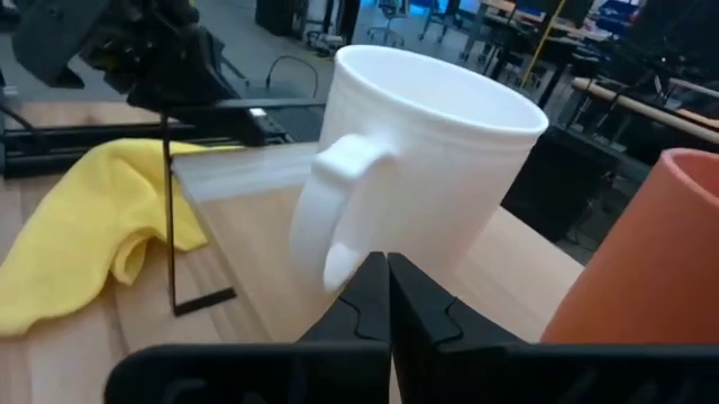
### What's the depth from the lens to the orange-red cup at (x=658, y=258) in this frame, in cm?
The depth of the orange-red cup at (x=658, y=258) is 8.1 cm.

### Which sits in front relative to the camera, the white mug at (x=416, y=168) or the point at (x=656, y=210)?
Of the point at (x=656, y=210) and the white mug at (x=416, y=168), the one nearer the lens is the point at (x=656, y=210).

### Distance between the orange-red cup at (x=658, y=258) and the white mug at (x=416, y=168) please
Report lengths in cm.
Straight-line distance, the orange-red cup at (x=658, y=258) to the white mug at (x=416, y=168): 6.8 cm.

